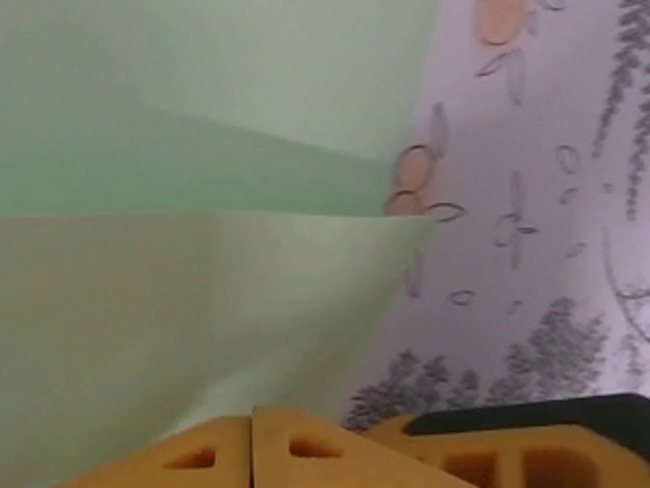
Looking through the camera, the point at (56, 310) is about 88 millimetres away.
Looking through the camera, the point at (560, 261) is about 173 millimetres away.
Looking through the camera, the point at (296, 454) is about 85 millimetres away.
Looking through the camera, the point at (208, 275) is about 103 millimetres away.
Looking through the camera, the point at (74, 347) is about 91 millimetres away.
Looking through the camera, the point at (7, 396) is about 88 millimetres away.
